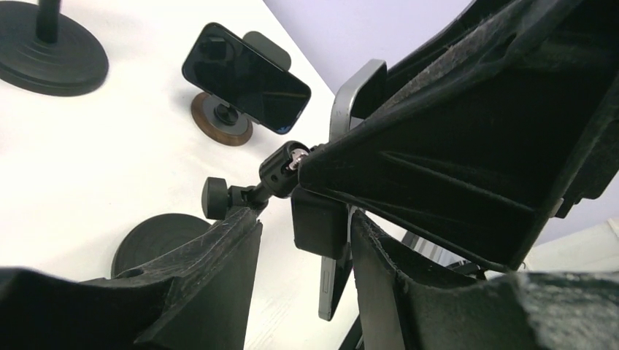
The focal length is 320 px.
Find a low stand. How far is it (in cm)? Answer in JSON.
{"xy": [55, 65], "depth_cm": 31.3}
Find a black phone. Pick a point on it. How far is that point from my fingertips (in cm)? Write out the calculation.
Where the fingertips would meet: pixel (303, 213), depth ≈ 14.9 cm
Black phone: pixel (226, 68), depth ≈ 37.4 cm
Ahead = object depth - fingertip depth = 37.4 - 14.9 = 22.5 cm
Right of the fingertips ≈ -9.9 cm
Down from the fingertips ≈ -14.7 cm
Distance = sqrt(ahead^2 + right^2 + down^2) = sqrt(22.5^2 + (-9.9)^2 + (-14.7)^2) = 28.6 cm
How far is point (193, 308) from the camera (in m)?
0.070
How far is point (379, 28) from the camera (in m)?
0.688
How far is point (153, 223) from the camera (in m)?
0.305
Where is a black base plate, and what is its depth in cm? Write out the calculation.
Pixel: (168, 230)
Edges: (114, 257), (194, 217)
Size in the image = sqrt((194 - 114)^2 + (257 - 217)^2) = 89 px
True size ≈ 8.3 cm
Distance = focal length * true size / size in the image = 320 * 8.3 / 89 = 29.8 cm
